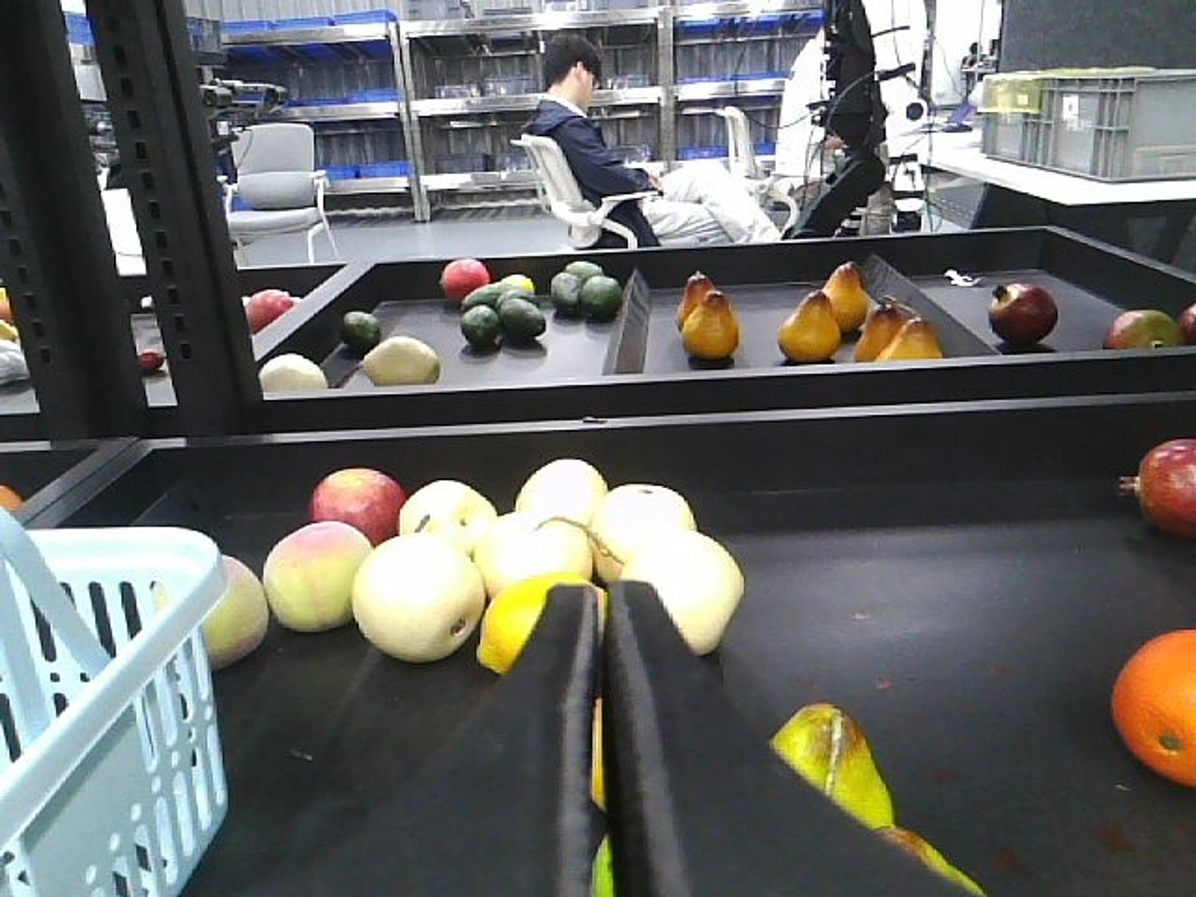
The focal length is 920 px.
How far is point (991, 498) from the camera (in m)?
0.791
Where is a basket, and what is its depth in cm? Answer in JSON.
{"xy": [114, 795], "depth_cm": 37.8}
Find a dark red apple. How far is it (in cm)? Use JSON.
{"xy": [1023, 313], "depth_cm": 113.0}
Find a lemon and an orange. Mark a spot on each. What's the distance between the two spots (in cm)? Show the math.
Lemon: at (509, 621), depth ≈ 56.3 cm
Orange: at (1155, 681), depth ≈ 46.7 cm
Gap in the image plane ≈ 33.3 cm
Depth gap = 56.3 - 46.7 = 9.6 cm
Straight-line distance = sqrt(gap in the image plane^2 + depth gap^2) = sqrt(33.3^2 + 9.6^2) = 34.7 cm
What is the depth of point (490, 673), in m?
0.601
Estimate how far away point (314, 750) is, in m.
0.544
